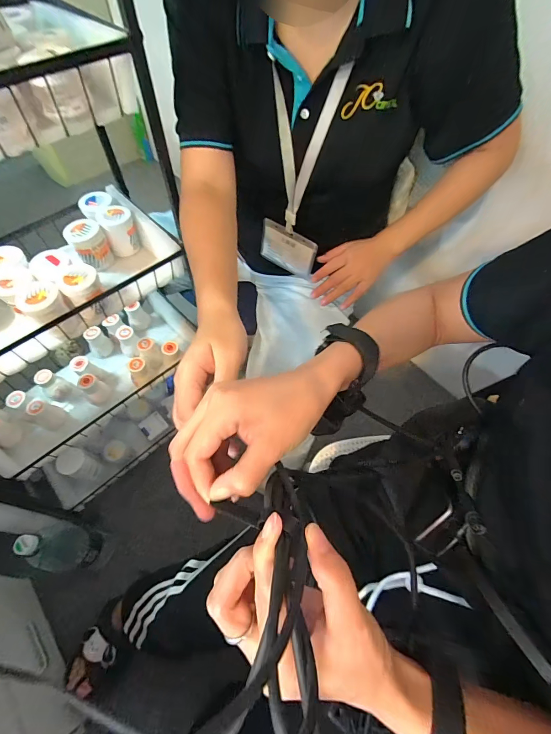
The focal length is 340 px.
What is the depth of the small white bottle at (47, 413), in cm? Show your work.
Edges: (26, 405), (67, 423)
Actual size ~ 9.1 cm
Apparent size = sqrt((67 - 26)**2 + (423 - 405)**2) = 45 px
Depth = focal length * actual size / apparent size = 340 * 9.1 / 45 = 68.8 cm
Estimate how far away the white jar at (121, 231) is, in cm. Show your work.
Edges: (108, 206), (134, 254)
Actual size ~ 9.7 cm
Apparent size = sqrt((134 - 108)**2 + (254 - 206)**2) = 55 px
Depth = focal length * actual size / apparent size = 340 * 9.7 / 55 = 60.0 cm
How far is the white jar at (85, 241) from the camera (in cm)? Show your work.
Edges: (72, 221), (110, 266)
Actual size ~ 9.9 cm
Apparent size = sqrt((110 - 72)**2 + (266 - 221)**2) = 59 px
Depth = focal length * actual size / apparent size = 340 * 9.9 / 59 = 57.1 cm
